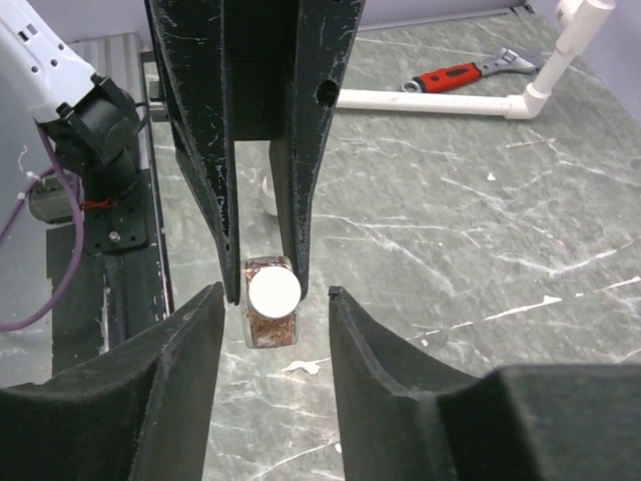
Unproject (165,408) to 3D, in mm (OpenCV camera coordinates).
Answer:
(-28, 30, 77)

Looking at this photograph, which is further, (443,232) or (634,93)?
(634,93)

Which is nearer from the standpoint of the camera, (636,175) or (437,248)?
(437,248)

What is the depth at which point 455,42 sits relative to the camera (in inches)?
29.23

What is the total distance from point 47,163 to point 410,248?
18.70 inches

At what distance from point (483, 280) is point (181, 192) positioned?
0.383 meters

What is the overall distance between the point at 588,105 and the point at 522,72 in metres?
0.110

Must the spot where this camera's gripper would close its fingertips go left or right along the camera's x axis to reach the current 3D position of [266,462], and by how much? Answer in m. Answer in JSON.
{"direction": "left", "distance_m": 0.034}

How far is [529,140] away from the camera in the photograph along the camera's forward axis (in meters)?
0.644

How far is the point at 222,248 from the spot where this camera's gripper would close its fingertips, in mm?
28

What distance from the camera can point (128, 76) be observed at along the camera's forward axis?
0.635 meters

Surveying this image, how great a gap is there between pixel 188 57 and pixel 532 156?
604 millimetres

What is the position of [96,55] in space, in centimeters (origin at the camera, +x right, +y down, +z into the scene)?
(-35.1, -28.9, 65.1)

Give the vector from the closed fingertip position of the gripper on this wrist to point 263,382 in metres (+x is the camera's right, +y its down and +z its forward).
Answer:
(-0.042, 0.126, 0.291)

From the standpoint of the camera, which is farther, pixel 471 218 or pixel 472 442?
pixel 471 218

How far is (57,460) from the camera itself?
0.158 feet

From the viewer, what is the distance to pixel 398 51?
718mm

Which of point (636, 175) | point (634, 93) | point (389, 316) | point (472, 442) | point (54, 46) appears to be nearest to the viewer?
point (472, 442)

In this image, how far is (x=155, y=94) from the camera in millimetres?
617

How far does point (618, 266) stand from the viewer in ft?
1.812

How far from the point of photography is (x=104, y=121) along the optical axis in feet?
1.357

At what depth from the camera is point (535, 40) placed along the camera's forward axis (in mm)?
765

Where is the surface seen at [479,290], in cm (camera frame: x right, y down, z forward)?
(18.2, 5.7, 51.6)

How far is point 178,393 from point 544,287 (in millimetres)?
528

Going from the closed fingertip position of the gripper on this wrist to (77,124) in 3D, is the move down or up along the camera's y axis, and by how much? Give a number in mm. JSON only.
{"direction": "up", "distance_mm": 126}

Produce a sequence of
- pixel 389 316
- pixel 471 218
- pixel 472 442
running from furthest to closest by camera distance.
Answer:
1. pixel 471 218
2. pixel 389 316
3. pixel 472 442

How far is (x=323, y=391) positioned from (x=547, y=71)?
506mm
